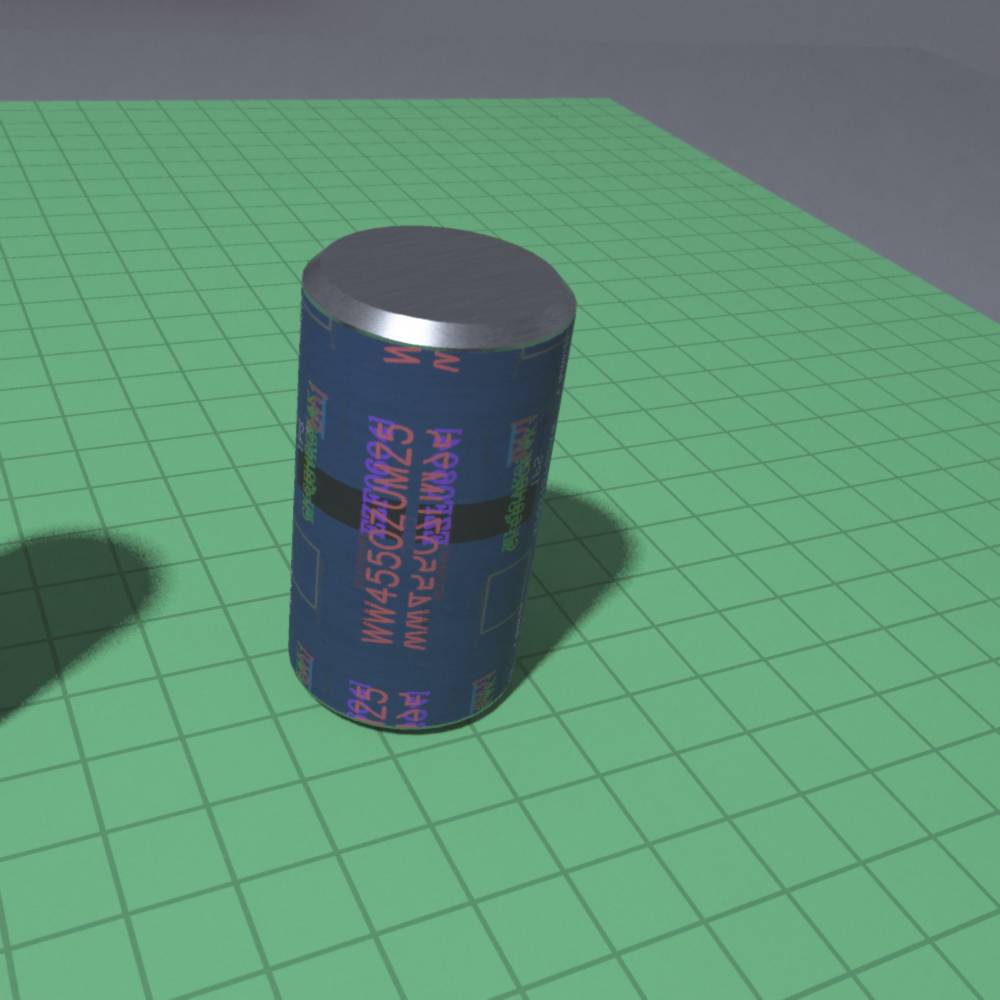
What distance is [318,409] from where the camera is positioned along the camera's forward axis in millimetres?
281

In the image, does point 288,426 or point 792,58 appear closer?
point 288,426

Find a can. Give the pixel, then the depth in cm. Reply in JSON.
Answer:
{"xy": [420, 468], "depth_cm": 27.6}

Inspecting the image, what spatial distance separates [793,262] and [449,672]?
439 millimetres

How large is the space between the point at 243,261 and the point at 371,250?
30.8cm

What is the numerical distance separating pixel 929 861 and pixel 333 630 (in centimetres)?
16.6

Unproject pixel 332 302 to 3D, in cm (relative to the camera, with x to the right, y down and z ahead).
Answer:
(-3.7, -4.4, 26.7)

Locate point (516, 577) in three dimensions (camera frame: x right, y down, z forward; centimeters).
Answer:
(0.4, 2.0, 31.2)

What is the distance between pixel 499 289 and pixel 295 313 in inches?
10.84

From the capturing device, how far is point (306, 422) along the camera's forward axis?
28.9 cm

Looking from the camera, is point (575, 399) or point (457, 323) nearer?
point (457, 323)

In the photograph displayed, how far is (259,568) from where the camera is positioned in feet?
1.242

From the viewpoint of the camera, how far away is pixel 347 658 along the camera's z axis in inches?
12.27

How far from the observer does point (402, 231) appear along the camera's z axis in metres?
0.303

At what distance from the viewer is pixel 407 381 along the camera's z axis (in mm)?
264

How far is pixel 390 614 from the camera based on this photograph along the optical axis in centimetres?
30.0

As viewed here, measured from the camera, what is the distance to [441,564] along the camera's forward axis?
0.292 metres
